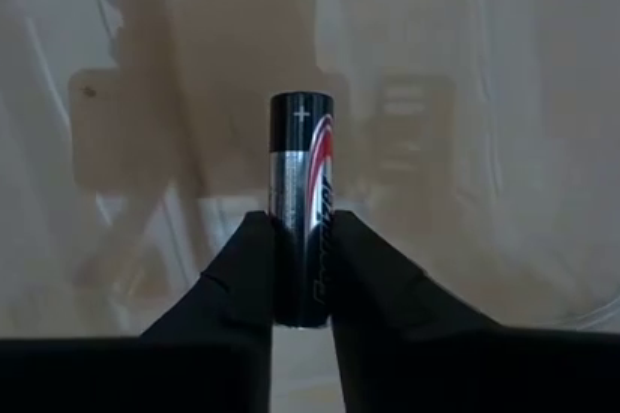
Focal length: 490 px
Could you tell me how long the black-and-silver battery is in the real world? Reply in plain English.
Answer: It measures roughly 4.4 cm.
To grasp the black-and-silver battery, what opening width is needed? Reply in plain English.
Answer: About 1.2 cm.
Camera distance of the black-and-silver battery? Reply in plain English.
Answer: 9.5 cm, roughly.
